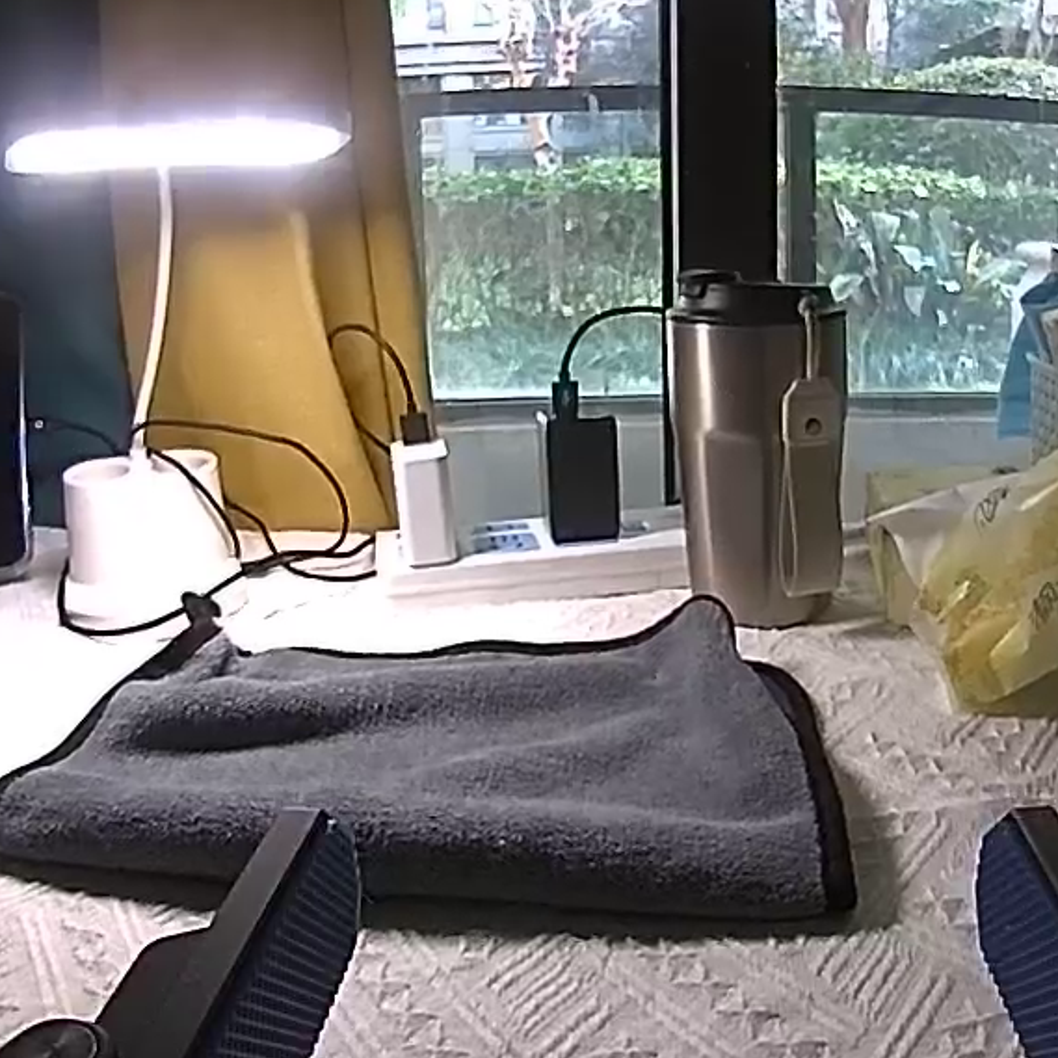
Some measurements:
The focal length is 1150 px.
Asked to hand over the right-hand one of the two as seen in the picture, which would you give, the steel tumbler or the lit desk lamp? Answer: the steel tumbler
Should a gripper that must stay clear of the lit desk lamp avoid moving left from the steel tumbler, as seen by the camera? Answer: yes
